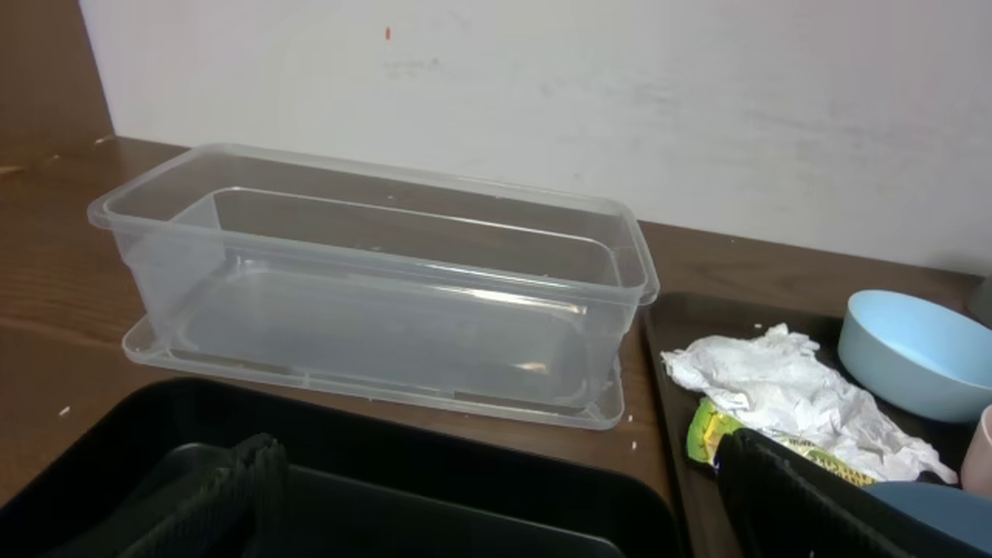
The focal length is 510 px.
Prompt: The tub @ (x=372, y=287) less wide than 9 centimetres?
Response: no

Prompt: Need to know how long the tub @ (x=372, y=287) is before moving on. Measure in cm. Don't use digits.
Response: thirty centimetres

Prompt: At what distance from the camera does the tub @ (x=372, y=287) appear? Measure in cm. Don't use digits.
Response: twenty-nine centimetres

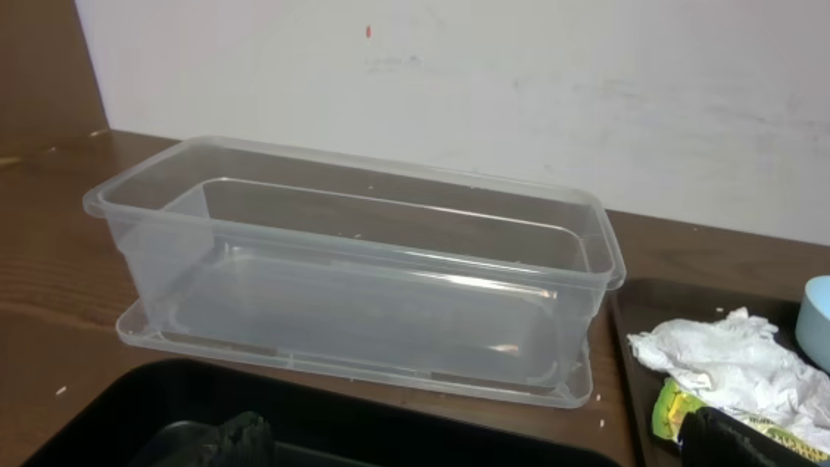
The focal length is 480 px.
Prompt: At what distance from the camera does the tissue @ (x=736, y=367) appear? Measure in cm. Don't use digits.
Response: thirty-six centimetres

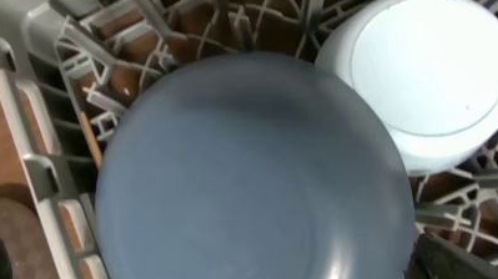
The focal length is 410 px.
Prompt: At what distance from the camera does the light-blue bowl @ (x=426, y=70) appear? Measure in cm. Don't use digits.
Response: twenty-two centimetres

